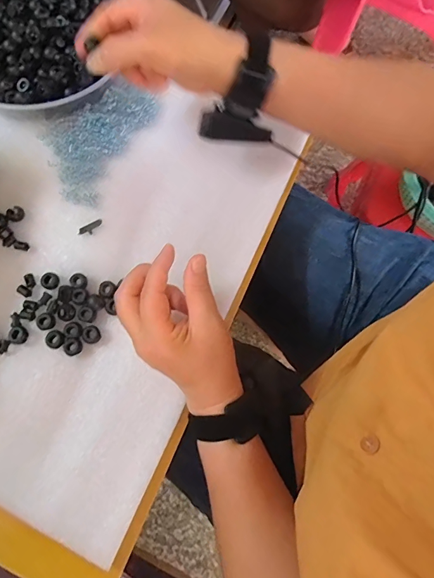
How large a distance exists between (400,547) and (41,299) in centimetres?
34.0

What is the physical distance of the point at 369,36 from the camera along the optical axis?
40.32 inches

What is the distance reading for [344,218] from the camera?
1.637 ft

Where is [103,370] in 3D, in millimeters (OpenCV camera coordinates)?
(-111, 78, 377)

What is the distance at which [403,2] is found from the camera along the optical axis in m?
0.70

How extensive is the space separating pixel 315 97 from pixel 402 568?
1.103ft

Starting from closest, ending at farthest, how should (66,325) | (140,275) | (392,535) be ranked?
(392,535), (140,275), (66,325)

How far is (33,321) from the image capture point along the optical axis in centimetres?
37.8

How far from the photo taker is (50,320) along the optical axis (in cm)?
37.4

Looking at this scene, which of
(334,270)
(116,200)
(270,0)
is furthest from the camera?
(270,0)

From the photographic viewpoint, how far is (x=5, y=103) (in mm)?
389

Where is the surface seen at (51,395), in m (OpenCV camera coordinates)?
(-0.158, 0.100, 0.367)

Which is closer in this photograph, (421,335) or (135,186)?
(421,335)

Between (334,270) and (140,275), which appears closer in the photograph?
(140,275)

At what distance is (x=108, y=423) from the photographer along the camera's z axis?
0.37m

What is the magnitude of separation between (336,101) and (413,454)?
0.28 metres

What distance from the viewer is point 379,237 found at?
49.3cm

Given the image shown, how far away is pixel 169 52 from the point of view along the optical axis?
12.34 inches

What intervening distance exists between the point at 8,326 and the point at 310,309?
1.109 feet

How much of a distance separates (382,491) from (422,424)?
48 millimetres

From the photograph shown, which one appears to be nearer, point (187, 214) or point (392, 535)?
point (392, 535)

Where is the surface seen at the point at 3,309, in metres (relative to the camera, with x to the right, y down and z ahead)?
(-0.214, 0.020, 0.379)

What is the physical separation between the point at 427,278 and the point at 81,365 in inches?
15.11
